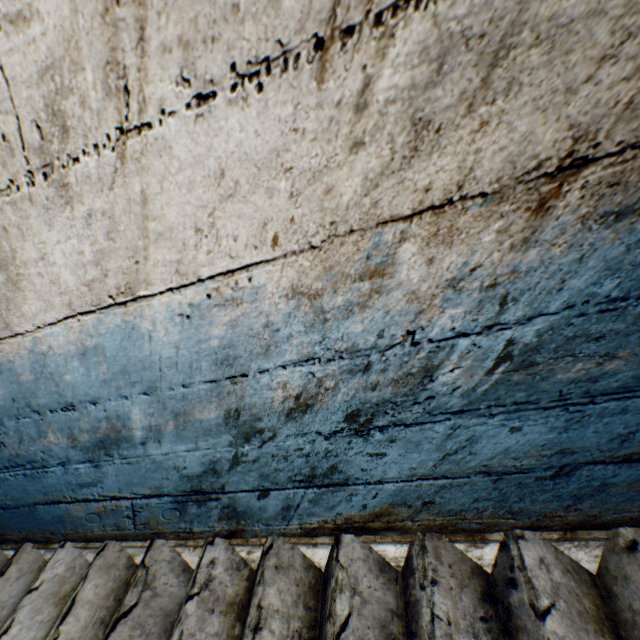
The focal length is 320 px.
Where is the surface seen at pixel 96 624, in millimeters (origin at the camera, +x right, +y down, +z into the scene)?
(-953, 1298, 1364)

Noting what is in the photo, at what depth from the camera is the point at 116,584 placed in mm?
1477

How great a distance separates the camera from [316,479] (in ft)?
3.47

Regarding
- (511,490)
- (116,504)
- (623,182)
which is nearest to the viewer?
(623,182)

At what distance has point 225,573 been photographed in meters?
1.33

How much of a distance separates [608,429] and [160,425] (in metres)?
1.21

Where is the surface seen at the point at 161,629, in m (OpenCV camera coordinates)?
(-0.64, 1.24, 1.28)

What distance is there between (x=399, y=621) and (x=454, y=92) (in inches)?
58.1

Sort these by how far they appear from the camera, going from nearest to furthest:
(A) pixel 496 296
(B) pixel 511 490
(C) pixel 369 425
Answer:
(A) pixel 496 296 < (C) pixel 369 425 < (B) pixel 511 490

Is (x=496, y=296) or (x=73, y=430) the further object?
(x=73, y=430)

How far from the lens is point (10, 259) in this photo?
70 centimetres

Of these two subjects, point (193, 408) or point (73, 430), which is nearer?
point (193, 408)

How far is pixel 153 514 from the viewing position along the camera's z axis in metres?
1.37

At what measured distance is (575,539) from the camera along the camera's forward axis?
3.41 ft

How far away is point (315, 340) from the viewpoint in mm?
728

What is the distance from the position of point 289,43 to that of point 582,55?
0.38m

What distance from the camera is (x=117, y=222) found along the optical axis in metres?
0.62

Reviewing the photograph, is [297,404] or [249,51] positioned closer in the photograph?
[249,51]

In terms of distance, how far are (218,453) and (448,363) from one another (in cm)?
77

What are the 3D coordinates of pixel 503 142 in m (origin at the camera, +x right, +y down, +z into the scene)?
(0.27, -0.26, 0.47)

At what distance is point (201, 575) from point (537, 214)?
168 cm

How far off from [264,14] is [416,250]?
1.33 feet

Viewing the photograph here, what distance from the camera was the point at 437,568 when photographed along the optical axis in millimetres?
1076
